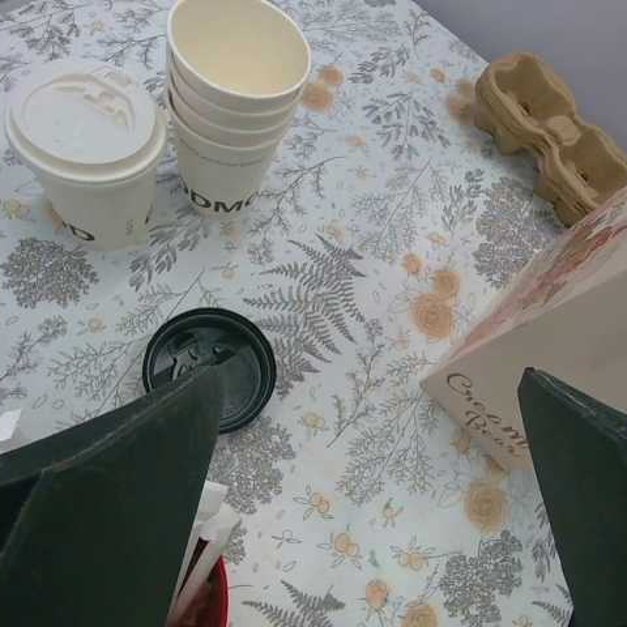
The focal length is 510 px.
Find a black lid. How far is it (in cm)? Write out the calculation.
Pixel: (205, 336)
Edges: (156, 332), (270, 397)
Size in the image = sqrt((270 - 156)^2 + (397 - 332)^2) = 131 px
True size: about 9.2 cm
Distance = focal length * true size / size in the image = 510 * 9.2 / 131 = 35.8 cm
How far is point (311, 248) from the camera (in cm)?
46.5
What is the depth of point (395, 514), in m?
0.400
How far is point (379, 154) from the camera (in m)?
0.537
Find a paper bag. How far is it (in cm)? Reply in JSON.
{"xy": [600, 312], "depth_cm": 28.6}
